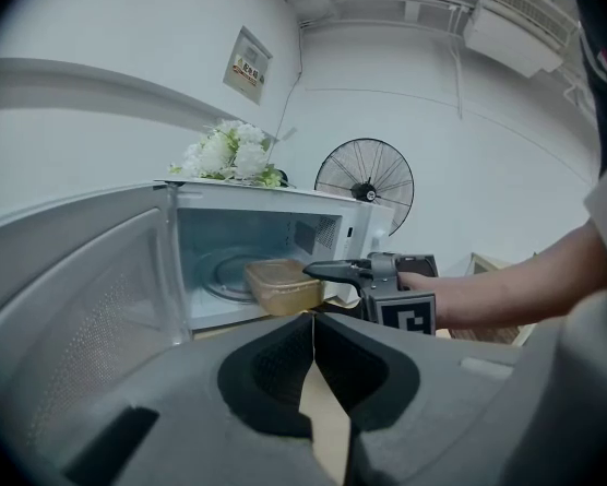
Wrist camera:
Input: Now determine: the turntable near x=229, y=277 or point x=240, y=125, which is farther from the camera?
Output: The turntable near x=229, y=277.
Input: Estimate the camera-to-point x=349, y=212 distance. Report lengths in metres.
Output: 0.33 m.
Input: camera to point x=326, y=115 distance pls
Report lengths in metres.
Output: 1.43 m.
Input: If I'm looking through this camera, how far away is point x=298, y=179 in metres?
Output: 1.72 m.
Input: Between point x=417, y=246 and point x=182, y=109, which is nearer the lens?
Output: Point x=182, y=109.
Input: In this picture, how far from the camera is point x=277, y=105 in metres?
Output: 1.35 m.
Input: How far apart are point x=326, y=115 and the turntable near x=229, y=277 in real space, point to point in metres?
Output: 1.81 m.
